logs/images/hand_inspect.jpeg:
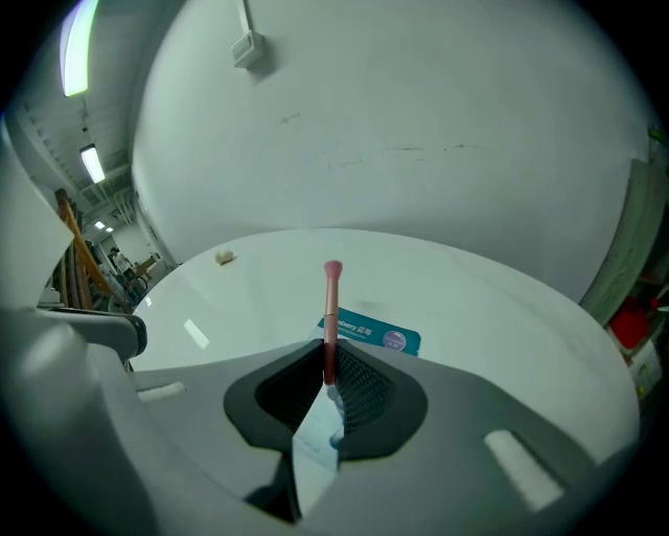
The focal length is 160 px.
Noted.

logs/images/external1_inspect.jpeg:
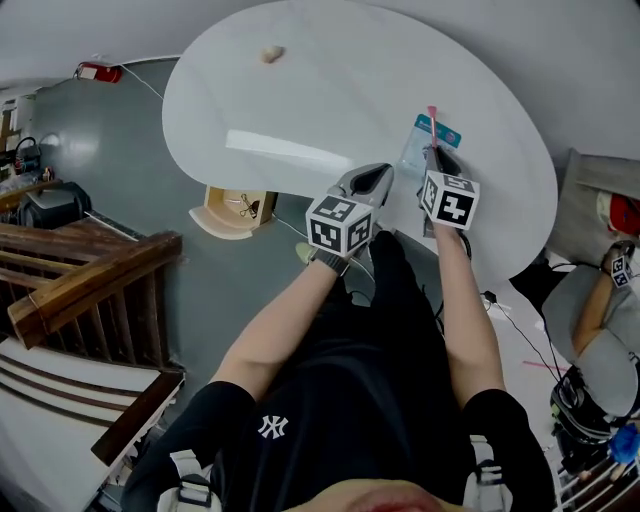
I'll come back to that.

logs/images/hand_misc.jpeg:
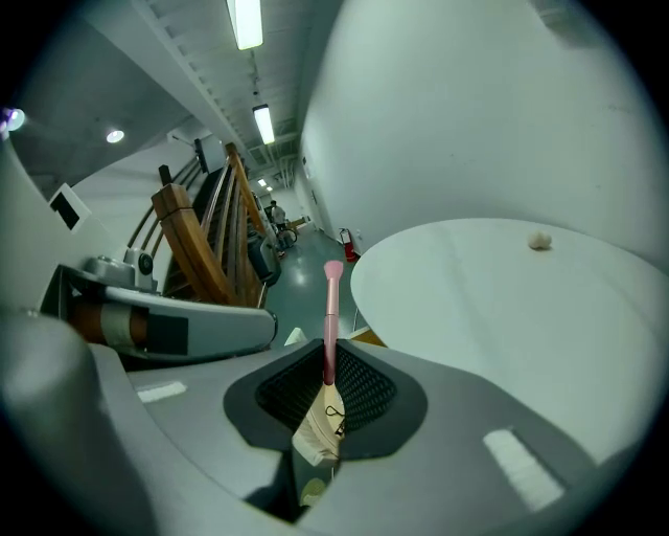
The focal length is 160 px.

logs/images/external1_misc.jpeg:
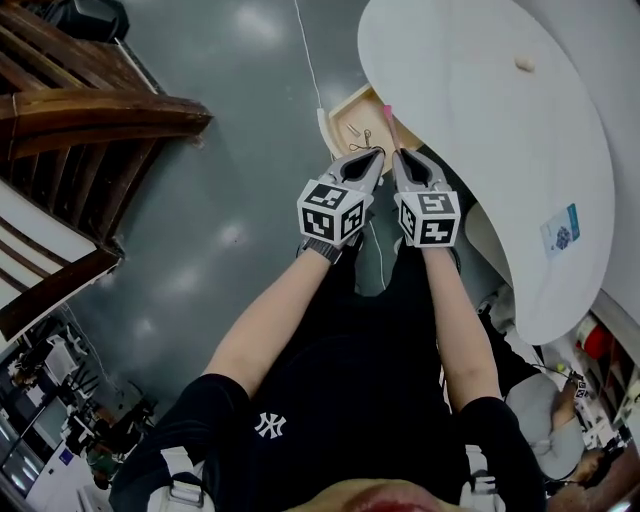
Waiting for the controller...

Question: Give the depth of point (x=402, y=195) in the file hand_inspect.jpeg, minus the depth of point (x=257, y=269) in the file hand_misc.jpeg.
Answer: -1.740 m.

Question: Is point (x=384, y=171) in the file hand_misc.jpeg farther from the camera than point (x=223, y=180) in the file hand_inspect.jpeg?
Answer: Yes.

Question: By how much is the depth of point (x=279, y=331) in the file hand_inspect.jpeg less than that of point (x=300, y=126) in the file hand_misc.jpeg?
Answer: 1.995 m.

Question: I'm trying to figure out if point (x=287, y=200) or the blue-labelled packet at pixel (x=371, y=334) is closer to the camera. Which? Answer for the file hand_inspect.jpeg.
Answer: The blue-labelled packet at pixel (x=371, y=334).

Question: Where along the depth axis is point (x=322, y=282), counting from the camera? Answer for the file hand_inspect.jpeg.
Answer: ~0.254 m.

